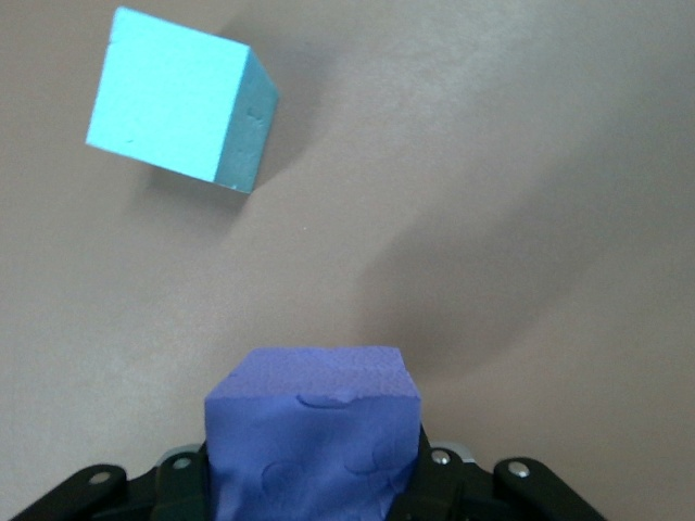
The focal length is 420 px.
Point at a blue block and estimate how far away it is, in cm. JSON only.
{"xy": [187, 97], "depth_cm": 17.7}
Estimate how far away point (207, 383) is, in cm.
25.0
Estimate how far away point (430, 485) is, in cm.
9.9
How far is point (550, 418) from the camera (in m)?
0.24
